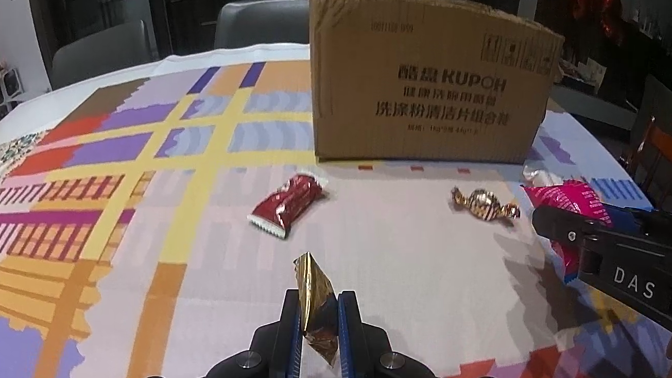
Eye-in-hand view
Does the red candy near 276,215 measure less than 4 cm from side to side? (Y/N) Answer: Y.
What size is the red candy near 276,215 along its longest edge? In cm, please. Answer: 5.8 cm.
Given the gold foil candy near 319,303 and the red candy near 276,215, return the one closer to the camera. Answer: The gold foil candy.
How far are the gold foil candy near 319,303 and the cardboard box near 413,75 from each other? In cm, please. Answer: 20.3 cm.
